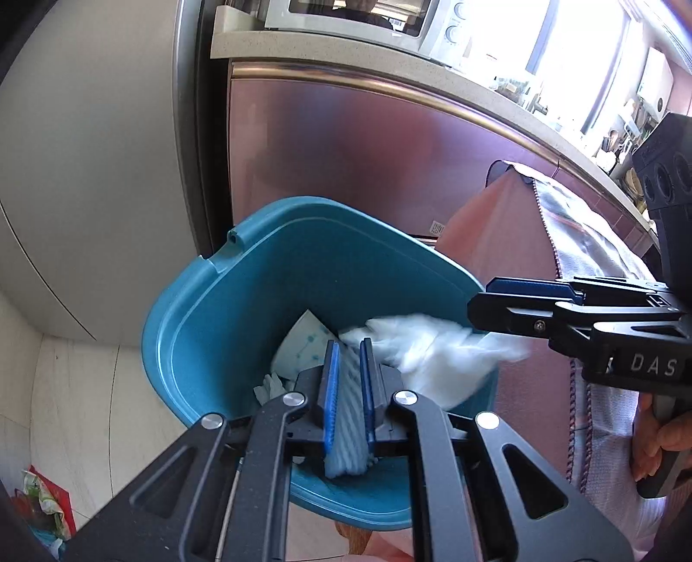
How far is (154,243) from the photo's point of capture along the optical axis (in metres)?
0.345

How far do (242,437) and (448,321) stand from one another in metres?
0.179

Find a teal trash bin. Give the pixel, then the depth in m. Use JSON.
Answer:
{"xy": [225, 328], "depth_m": 0.174}

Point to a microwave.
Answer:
(358, 13)

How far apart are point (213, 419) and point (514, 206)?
0.312m

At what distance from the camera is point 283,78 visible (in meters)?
0.281

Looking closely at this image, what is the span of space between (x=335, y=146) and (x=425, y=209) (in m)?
0.233

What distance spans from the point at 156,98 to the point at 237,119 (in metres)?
0.143

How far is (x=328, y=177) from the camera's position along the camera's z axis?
1.417ft

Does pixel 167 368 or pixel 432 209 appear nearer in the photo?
pixel 167 368

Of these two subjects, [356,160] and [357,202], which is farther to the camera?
[357,202]

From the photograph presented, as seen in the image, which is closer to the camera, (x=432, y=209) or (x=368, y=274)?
(x=368, y=274)

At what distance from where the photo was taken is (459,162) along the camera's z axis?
1.425ft

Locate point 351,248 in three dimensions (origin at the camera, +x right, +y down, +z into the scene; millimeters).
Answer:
(2, -25, 212)

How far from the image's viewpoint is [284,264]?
0.212 m

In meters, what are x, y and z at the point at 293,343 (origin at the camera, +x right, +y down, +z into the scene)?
(-0.054, 0.062, 0.248)

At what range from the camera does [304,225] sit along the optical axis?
0.197 meters

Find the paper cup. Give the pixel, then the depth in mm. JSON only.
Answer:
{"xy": [302, 350], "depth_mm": 247}

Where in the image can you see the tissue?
[427, 354]

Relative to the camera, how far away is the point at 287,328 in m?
0.264

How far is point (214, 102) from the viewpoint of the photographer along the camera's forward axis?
301 mm
